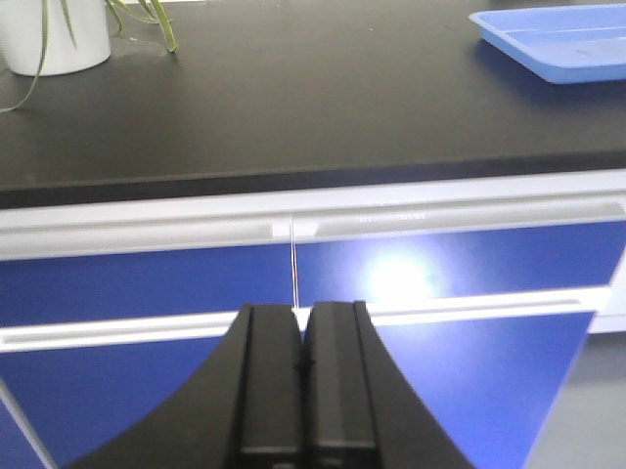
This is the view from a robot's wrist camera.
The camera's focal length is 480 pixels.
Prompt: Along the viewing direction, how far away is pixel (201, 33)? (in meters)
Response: 0.805 m

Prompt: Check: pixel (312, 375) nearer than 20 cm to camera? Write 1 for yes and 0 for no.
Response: 1

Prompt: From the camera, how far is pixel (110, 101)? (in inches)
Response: 22.9 in

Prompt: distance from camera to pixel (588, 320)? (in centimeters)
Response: 61.7 cm

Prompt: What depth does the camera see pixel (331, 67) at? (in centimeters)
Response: 65.1 cm

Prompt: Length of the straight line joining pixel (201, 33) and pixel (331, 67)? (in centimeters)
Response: 27.8 cm

